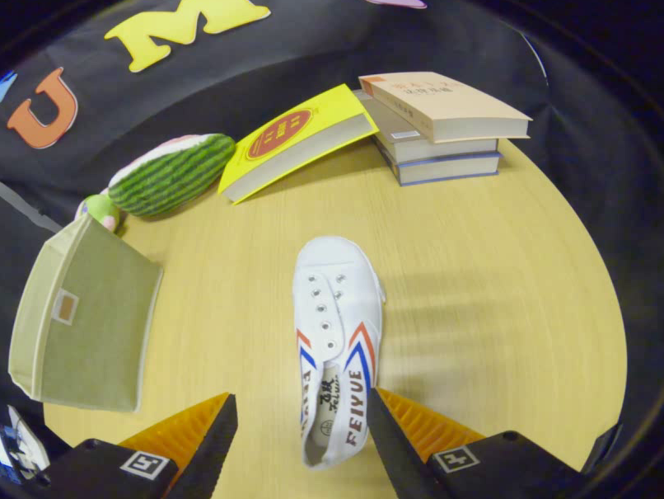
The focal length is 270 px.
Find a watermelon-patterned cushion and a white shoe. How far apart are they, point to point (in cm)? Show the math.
Watermelon-patterned cushion: at (171, 175), depth: about 39.5 cm
White shoe: at (335, 344), depth: about 21.0 cm
Difference across the image: about 38.2 cm
Depth difference = 39.5 - 21.0 = 18.5 cm
Distance = sqrt(difference across the image^2 + depth difference^2) = sqrt(38.2^2 + 18.5^2) = 42.4 cm
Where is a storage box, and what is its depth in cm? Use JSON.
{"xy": [86, 327], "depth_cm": 25.7}
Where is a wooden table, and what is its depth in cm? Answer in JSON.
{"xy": [502, 319], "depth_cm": 20.9}
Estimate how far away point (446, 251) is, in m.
0.264
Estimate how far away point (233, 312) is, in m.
0.326
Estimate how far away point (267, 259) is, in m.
0.349
